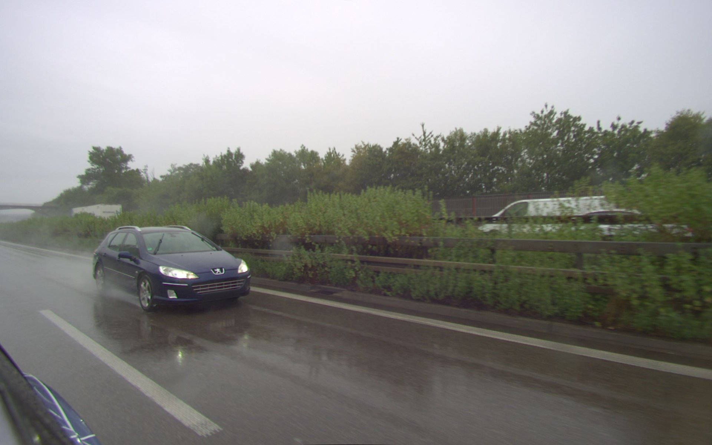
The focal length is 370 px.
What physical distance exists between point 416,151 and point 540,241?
2865 centimetres

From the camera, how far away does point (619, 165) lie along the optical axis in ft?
80.1

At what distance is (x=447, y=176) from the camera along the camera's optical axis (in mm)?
30044

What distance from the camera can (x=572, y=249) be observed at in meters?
5.59

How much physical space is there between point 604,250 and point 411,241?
318 centimetres

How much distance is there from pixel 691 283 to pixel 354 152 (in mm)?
37797

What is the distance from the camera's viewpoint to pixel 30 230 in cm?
3379

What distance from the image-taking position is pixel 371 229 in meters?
9.25

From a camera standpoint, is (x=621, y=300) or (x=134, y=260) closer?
(x=621, y=300)

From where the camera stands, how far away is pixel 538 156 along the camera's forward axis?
3006 cm

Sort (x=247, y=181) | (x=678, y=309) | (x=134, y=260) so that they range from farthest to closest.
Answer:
(x=247, y=181)
(x=134, y=260)
(x=678, y=309)

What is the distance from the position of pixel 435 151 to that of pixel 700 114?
16293 millimetres

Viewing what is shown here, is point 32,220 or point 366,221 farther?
point 32,220

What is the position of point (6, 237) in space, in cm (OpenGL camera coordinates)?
(-4400, -206, -4736)

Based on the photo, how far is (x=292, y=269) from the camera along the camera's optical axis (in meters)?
9.44

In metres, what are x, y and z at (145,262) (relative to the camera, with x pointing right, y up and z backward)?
(-4.30, -0.84, -7.78)

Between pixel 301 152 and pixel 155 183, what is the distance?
43.5m

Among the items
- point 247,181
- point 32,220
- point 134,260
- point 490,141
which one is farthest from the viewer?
point 247,181

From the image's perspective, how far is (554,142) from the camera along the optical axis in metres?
27.1

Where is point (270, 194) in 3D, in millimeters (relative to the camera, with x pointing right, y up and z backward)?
(-10003, 3321, -46348)

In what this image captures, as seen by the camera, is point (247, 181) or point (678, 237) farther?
point (247, 181)

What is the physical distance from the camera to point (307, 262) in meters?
8.46

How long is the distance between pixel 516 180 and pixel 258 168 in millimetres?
33187
